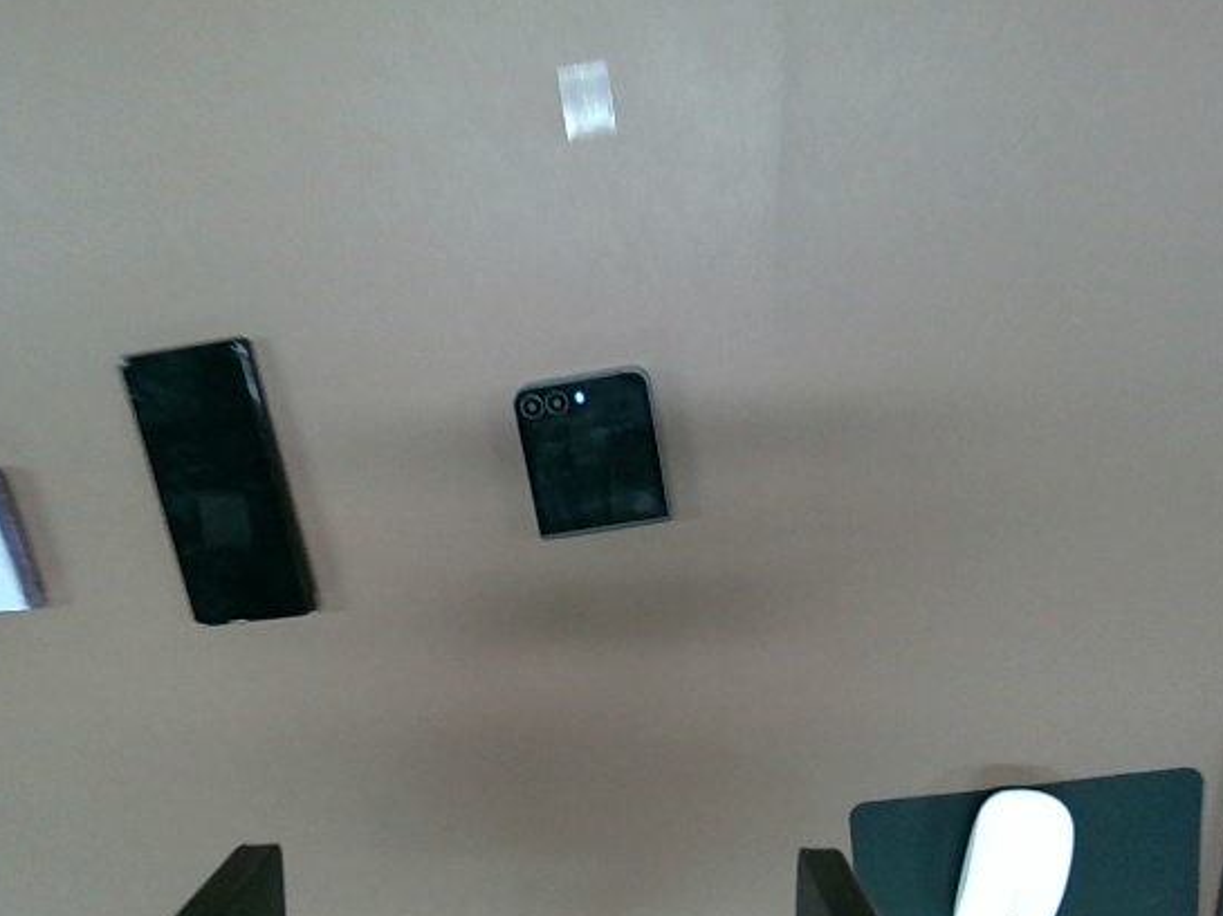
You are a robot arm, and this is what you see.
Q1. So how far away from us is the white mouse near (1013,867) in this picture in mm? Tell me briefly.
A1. Looks like 512 mm.

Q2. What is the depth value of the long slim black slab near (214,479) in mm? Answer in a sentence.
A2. Its depth is about 480 mm.

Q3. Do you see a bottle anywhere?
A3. no

